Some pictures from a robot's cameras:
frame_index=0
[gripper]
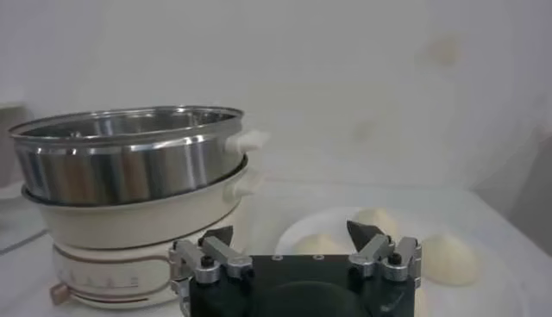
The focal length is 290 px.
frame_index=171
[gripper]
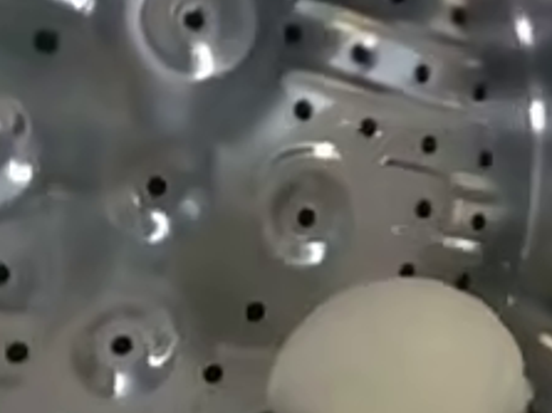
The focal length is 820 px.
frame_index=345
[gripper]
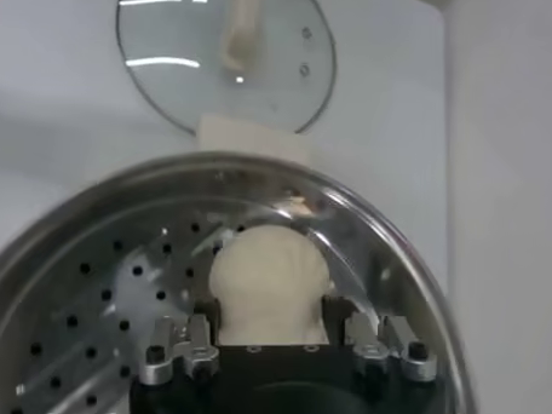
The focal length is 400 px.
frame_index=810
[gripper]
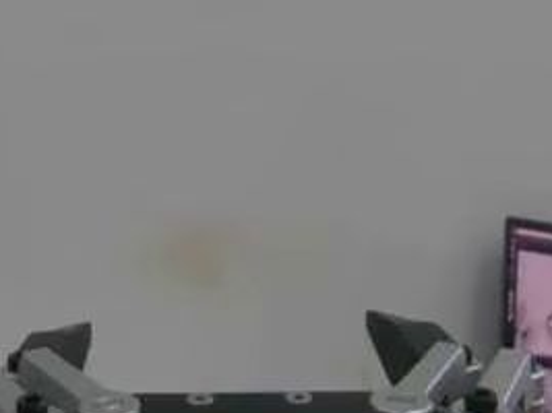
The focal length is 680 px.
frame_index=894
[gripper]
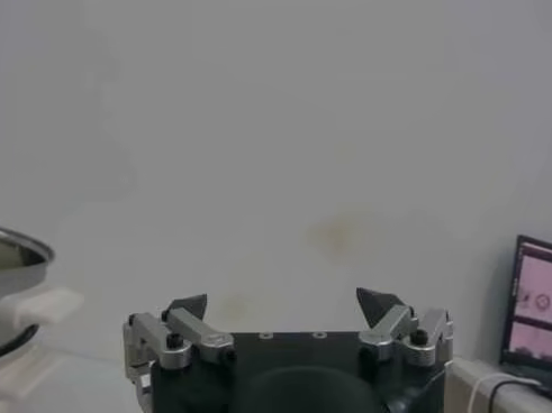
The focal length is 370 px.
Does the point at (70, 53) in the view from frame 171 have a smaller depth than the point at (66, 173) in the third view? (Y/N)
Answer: Y
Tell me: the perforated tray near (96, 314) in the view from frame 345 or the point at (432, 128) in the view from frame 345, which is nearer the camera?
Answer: the perforated tray near (96, 314) in the view from frame 345
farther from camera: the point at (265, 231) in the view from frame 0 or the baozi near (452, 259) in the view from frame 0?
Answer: the point at (265, 231) in the view from frame 0
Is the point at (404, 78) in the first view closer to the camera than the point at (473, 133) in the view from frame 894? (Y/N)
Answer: Y
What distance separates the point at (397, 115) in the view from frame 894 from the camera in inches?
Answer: 28.8 inches
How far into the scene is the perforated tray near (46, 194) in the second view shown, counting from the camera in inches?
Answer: 9.8 inches
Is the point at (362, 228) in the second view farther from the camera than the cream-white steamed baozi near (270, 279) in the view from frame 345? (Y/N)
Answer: Y
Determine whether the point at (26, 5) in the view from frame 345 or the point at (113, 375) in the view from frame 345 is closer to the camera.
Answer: the point at (113, 375) in the view from frame 345
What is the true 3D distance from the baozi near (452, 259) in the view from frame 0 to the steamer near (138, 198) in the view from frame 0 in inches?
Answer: 15.8 inches
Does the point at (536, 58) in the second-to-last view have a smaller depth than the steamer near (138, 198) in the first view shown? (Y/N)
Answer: N
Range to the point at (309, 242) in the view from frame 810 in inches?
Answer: 30.3 inches
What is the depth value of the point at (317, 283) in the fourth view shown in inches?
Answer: 30.4 inches
